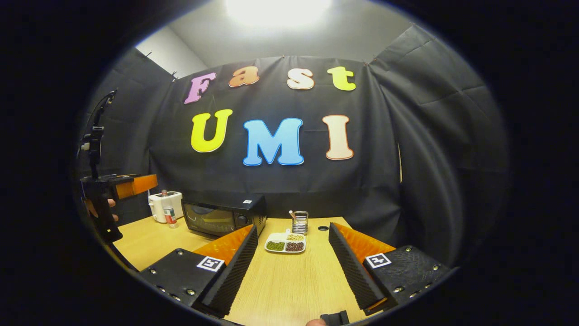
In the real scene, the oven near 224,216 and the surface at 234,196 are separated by 17.3 cm, point to point.
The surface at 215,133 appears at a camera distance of 84.0 cm.
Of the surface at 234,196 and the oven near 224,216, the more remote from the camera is the surface at 234,196.
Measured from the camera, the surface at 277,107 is 83.0 cm away.
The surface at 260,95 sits 84.5 cm from the camera.
